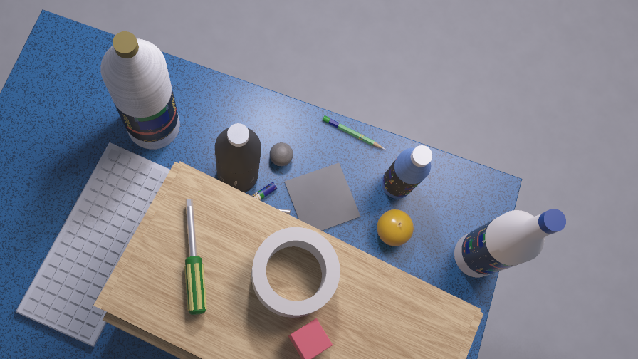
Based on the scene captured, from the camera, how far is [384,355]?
0.89 m

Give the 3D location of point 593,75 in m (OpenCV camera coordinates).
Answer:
(0.854, -0.322, 2.127)

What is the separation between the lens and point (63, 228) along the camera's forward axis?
1.08 metres

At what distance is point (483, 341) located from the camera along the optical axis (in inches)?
73.77

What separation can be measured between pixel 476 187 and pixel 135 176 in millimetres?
580

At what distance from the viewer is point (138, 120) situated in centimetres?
100.8

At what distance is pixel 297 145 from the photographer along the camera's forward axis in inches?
46.38

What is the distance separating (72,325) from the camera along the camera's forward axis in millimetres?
1044

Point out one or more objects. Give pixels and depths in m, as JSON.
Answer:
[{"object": "bottle", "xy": [407, 172], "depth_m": 1.050}, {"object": "cube", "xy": [310, 340], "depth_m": 0.846}, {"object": "keyboard", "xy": [92, 244], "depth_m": 1.079}]

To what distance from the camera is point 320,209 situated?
114.9 centimetres

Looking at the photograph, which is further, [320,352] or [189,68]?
[189,68]

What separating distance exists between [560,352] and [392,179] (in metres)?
1.07

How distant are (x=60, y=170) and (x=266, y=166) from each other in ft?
1.11

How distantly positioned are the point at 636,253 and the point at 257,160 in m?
1.43

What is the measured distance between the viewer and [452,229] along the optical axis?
117.2 cm

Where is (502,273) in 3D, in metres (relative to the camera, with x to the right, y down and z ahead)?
(0.518, 0.264, 1.930)

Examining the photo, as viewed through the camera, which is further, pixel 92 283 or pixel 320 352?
pixel 92 283

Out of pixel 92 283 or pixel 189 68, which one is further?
pixel 189 68
